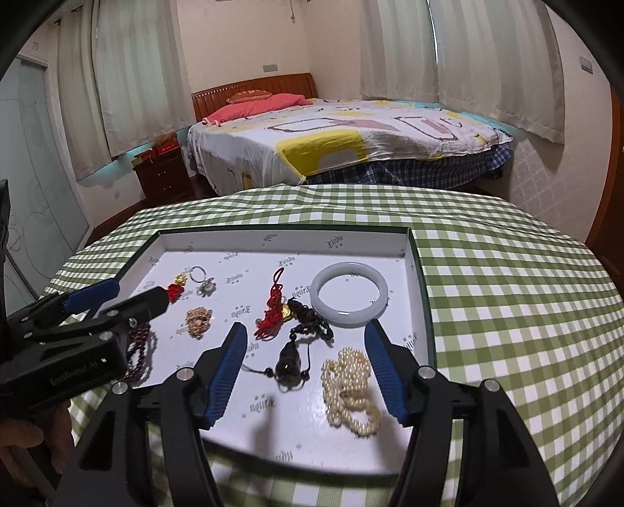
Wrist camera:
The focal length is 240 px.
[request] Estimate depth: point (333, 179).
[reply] 0.514 m.
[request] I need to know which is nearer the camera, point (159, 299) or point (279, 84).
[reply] Point (159, 299).
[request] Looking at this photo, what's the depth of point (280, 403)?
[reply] 0.145 m.
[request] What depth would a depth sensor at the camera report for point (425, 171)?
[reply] 0.652 m.
